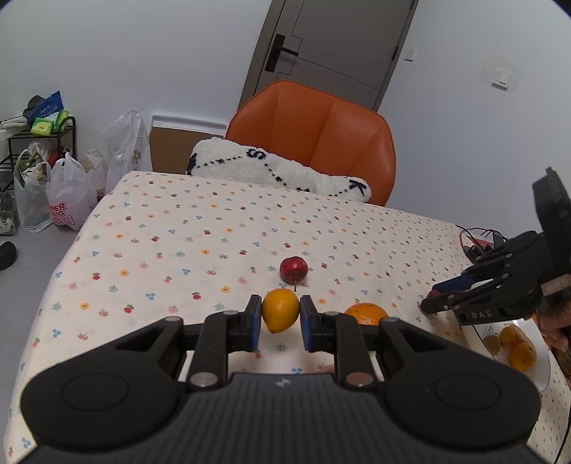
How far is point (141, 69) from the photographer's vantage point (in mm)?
1099

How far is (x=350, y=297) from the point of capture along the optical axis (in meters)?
0.258

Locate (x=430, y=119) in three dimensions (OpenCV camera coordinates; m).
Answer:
(0.796, -0.644, 1.166)

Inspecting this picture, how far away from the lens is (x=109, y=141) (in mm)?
1083

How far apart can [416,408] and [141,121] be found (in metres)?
1.490

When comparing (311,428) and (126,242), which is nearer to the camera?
(311,428)

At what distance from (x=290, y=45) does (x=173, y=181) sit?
4.468 ft

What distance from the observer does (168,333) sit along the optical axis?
8.5cm

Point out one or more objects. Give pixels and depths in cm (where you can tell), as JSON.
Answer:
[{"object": "small yellow-orange citrus fruit", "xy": [280, 309], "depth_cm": 14.6}, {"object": "stem", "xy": [295, 286]}, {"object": "bench", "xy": [200, 236], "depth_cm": 26.5}, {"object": "fluffy white cushion", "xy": [278, 168], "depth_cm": 65.3}, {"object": "white plate", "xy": [542, 371]}, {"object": "orange chair", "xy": [321, 136], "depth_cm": 73.4}]

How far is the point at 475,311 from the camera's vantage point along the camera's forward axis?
6.99 inches

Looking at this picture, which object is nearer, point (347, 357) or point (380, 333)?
point (347, 357)

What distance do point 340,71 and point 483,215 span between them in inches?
45.85

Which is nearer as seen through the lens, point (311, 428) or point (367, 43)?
point (311, 428)

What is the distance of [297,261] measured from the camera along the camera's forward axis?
244 millimetres

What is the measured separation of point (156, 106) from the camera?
126.6 cm

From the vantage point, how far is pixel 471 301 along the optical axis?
0.188 m

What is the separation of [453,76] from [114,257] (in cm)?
155.2

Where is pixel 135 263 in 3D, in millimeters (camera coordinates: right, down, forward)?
(-128, 22, 207)
